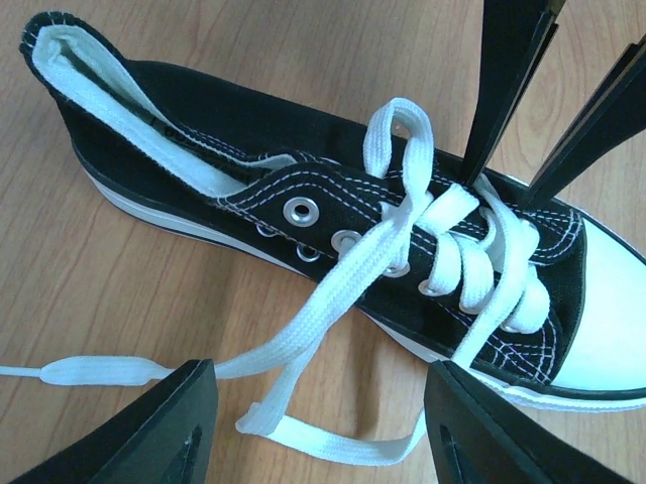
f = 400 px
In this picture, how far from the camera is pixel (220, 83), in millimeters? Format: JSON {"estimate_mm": 154}
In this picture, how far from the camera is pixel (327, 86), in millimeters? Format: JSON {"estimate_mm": 200}
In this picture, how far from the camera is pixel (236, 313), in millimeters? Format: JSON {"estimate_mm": 164}
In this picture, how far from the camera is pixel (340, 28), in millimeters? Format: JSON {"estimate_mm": 211}
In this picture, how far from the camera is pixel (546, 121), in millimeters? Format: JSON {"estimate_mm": 212}
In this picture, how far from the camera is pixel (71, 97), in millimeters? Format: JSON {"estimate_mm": 115}
